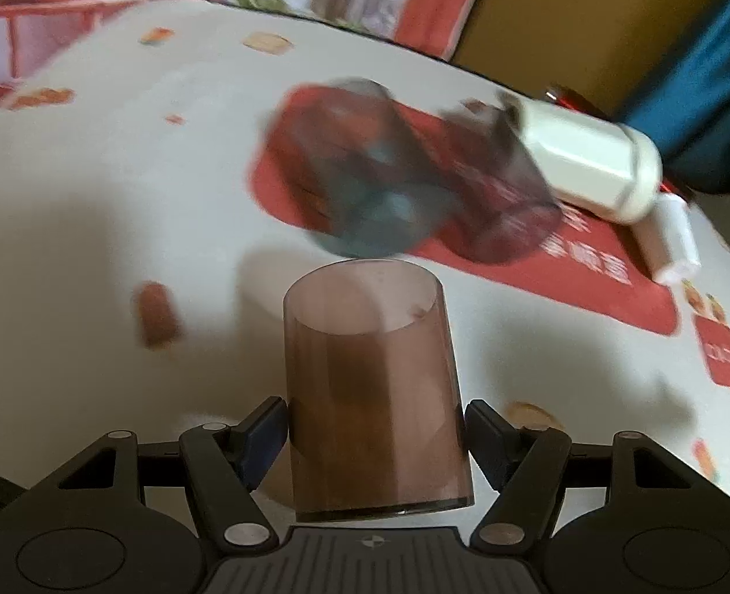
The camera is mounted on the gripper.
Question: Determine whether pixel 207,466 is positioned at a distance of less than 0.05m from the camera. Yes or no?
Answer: no

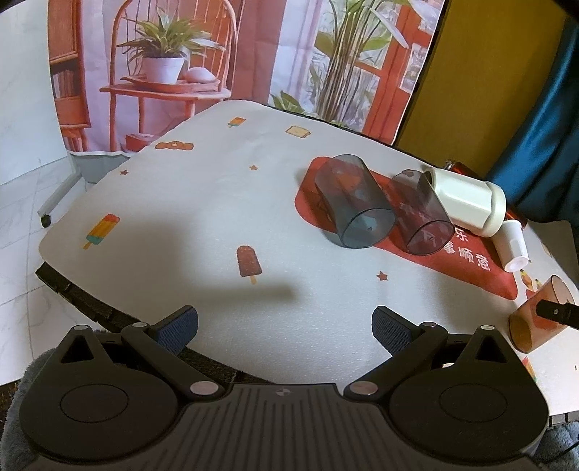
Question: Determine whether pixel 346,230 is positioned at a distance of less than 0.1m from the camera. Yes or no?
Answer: no

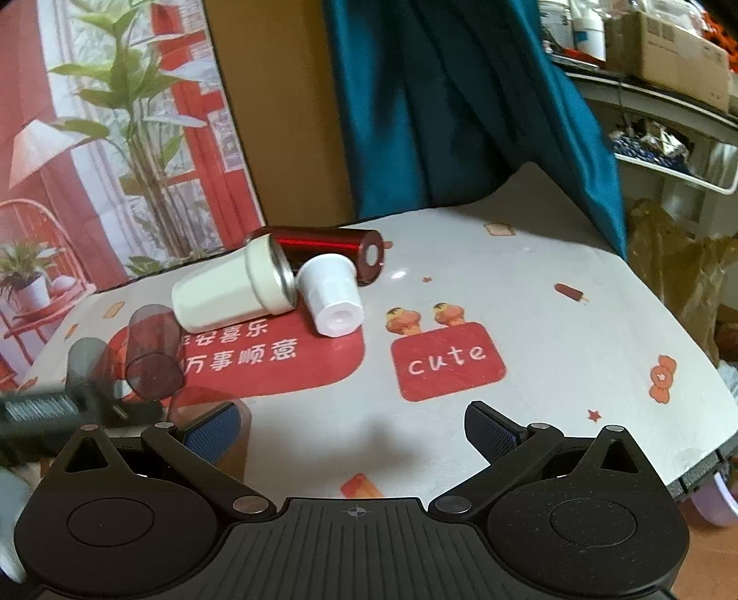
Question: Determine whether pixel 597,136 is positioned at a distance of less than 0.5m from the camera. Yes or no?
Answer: yes

